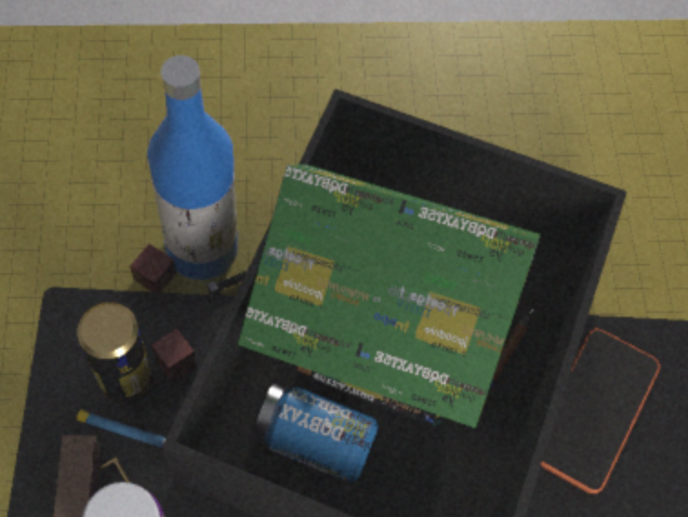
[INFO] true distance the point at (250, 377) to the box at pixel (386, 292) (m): 0.219
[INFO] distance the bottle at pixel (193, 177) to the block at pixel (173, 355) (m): 0.187
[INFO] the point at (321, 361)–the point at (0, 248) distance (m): 0.400
